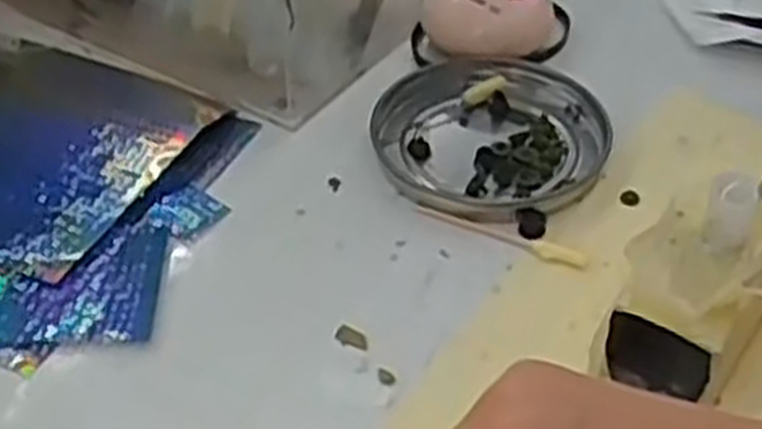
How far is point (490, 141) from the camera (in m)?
0.370
